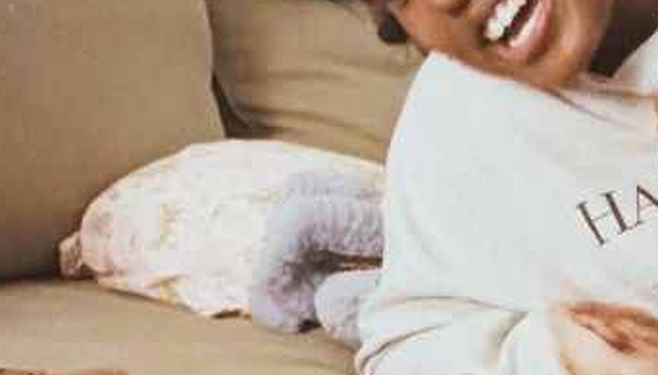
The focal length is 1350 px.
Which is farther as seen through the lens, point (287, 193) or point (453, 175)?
point (287, 193)

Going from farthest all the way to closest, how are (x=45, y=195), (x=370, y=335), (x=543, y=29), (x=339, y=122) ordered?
1. (x=339, y=122)
2. (x=45, y=195)
3. (x=370, y=335)
4. (x=543, y=29)

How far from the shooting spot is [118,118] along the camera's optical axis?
4.17ft

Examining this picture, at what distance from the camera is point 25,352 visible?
3.18ft

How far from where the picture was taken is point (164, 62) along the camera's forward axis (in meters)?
1.33

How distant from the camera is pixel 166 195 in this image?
4.00ft

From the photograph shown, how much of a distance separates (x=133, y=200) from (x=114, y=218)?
0.02m

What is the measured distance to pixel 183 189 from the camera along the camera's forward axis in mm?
1225

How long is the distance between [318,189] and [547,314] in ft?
1.18

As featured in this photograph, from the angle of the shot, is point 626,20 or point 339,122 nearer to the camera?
point 626,20

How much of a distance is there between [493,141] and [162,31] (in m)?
0.50

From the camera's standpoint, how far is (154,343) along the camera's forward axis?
1039 millimetres

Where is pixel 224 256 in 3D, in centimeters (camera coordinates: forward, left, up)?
(117, 9, -6)

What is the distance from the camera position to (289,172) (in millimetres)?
1235

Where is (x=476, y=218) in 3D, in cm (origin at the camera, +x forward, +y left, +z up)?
(94, -10, -2)

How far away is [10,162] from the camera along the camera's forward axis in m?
1.17

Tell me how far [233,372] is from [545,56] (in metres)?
0.32

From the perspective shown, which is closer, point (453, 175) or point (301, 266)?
point (453, 175)

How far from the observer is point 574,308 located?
0.84m

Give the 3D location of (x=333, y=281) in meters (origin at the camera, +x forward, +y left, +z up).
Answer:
(1.12, 0.00, -0.08)

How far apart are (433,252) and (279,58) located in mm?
598

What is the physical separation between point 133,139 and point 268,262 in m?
0.23

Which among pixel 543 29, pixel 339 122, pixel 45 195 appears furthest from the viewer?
pixel 339 122
